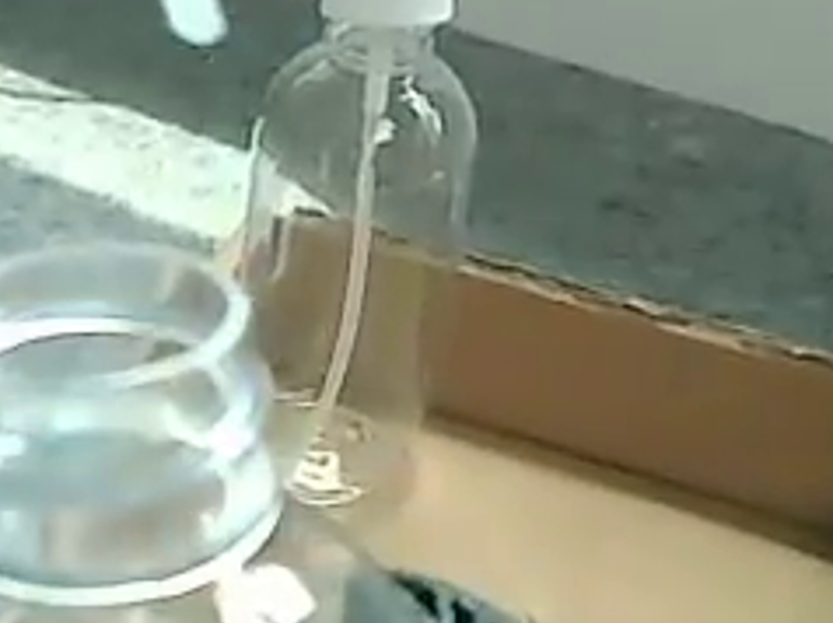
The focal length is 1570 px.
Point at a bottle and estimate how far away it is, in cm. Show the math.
Location: (362, 145)
Edge pixels: (260, 119), (474, 152)
Span in the image = sqrt((474 - 260)^2 + (152 - 119)^2) = 217 px
Real span: about 4.0 cm
Distance from the camera = focal length * real span / span in the image = 1570 * 4.0 / 217 = 28.9 cm
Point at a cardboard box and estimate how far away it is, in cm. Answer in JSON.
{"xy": [754, 530], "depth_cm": 32.7}
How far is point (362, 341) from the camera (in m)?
0.297
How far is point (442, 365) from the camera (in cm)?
34.5
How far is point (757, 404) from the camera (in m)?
0.320
